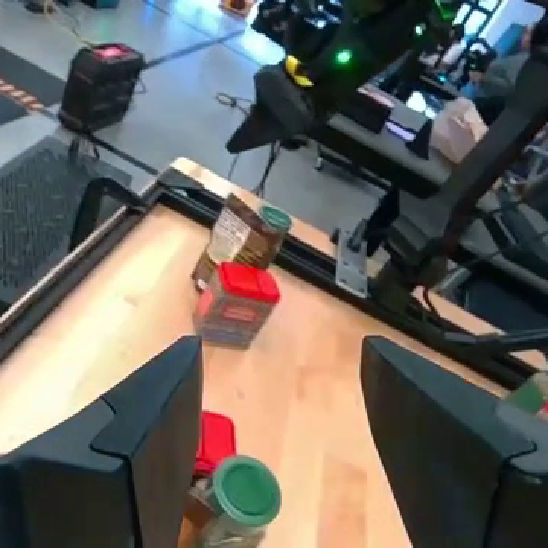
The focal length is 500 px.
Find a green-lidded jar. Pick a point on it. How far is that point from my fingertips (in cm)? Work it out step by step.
Where the fingertips would meet: at (282, 365), depth ≈ 11.0 cm
Green-lidded jar: at (244, 489), depth ≈ 28.9 cm
Forward = object depth - fingertip depth = 28.9 - 11.0 = 17.9 cm
Right of the fingertips ≈ -0.6 cm
Down from the fingertips ≈ 10.4 cm
Total distance = sqrt(forward^2 + right^2 + down^2) = sqrt(17.9^2 + (-0.6)^2 + 10.4^2) = 20.7 cm
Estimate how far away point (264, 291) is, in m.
0.508
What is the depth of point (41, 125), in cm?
259.4
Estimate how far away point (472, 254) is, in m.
1.006
